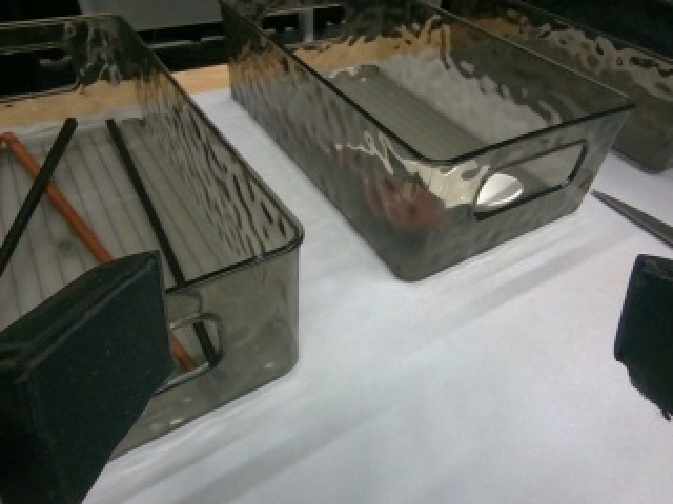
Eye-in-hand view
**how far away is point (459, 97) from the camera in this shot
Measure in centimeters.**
36.7 cm

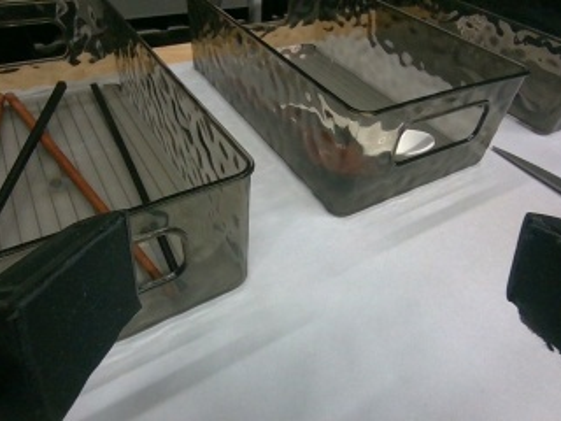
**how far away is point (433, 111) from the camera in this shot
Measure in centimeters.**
22.3 cm

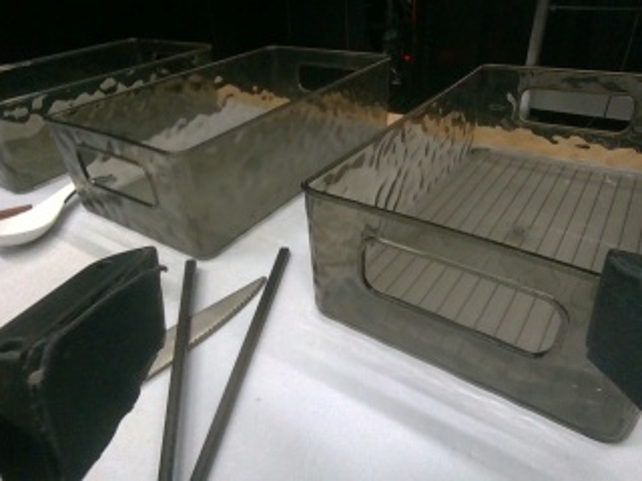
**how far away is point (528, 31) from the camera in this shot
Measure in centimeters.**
156.9 cm

